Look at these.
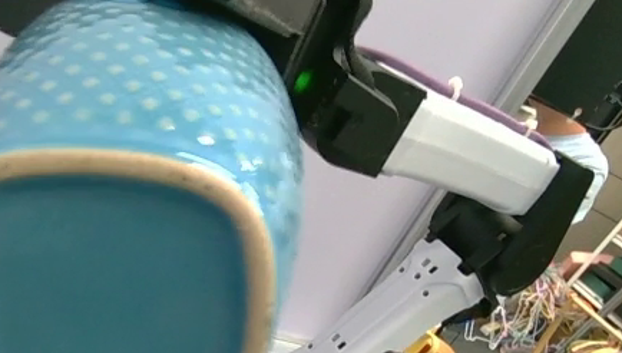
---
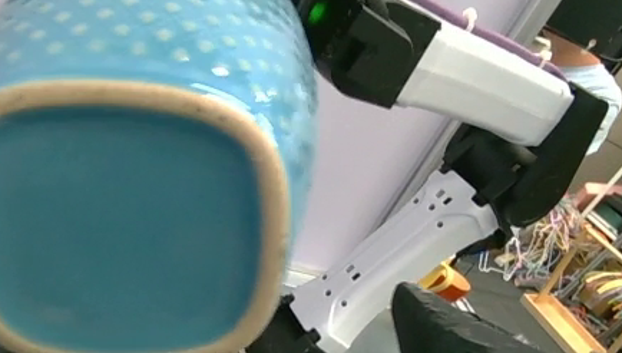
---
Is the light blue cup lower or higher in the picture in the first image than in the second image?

Lower.

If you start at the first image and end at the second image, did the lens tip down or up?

Down.

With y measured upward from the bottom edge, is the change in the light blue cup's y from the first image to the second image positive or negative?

Positive.

